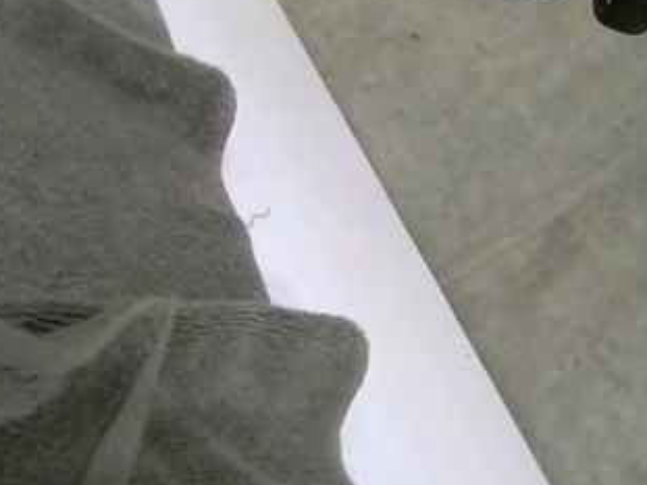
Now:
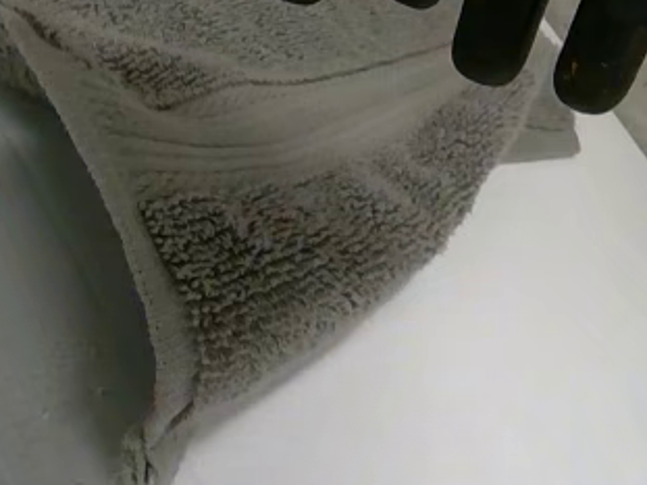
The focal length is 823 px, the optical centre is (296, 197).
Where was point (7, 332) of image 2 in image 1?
out of view
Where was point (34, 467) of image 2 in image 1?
out of view
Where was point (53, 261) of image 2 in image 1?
out of view
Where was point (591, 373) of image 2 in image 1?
out of view
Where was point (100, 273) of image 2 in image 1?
out of view
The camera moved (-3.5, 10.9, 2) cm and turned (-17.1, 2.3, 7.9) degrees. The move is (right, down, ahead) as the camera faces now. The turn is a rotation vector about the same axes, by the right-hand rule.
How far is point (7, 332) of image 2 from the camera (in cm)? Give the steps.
Match in image 1: out of view, so can't triangulate
Depth: about 15.9 cm
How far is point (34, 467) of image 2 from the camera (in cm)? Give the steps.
Match in image 1: out of view, so can't triangulate
Depth: about 14.9 cm
